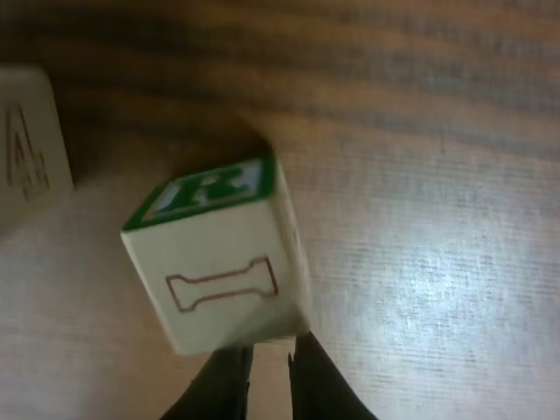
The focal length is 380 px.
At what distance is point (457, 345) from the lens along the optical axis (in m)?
0.116

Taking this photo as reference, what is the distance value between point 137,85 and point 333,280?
0.234 ft

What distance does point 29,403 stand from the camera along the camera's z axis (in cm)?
12.9

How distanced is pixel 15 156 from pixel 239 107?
0.156 ft

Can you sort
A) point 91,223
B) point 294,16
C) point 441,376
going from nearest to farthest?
point 294,16
point 91,223
point 441,376

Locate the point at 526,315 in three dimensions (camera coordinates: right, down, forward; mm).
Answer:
(72, 31, 112)

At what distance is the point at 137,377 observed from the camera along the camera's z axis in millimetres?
123

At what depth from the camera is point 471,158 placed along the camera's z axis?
9.2 centimetres

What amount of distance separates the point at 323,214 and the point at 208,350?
4.4 centimetres

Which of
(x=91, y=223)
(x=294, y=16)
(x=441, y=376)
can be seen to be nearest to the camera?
(x=294, y=16)

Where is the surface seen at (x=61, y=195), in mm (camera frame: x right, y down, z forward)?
(-53, -4, 90)

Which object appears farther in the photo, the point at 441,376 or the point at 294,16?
the point at 441,376

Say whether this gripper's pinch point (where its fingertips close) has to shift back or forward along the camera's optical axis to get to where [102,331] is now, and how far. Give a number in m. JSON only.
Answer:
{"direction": "forward", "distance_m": 0.021}

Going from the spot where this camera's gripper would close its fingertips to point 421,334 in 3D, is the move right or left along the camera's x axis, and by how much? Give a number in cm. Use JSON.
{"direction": "right", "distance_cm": 4.6}

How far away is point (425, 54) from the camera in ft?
0.272

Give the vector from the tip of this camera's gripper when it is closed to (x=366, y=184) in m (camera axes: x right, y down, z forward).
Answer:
(0.025, -0.041, 0.001)

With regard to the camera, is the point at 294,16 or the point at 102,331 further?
the point at 102,331

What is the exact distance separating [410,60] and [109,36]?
6.6 centimetres

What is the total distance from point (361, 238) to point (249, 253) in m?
0.043

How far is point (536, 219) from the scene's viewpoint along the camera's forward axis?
99mm

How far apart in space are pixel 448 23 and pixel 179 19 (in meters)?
0.057

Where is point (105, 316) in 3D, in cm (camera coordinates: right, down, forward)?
(-5.3, 3.2, 11.3)

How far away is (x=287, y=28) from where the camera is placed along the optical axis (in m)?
0.081

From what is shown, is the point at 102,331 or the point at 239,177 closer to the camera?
the point at 239,177

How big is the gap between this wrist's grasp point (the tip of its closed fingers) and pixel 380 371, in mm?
47

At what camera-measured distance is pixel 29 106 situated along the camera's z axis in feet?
0.256

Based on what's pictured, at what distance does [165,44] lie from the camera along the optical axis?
3.23 inches
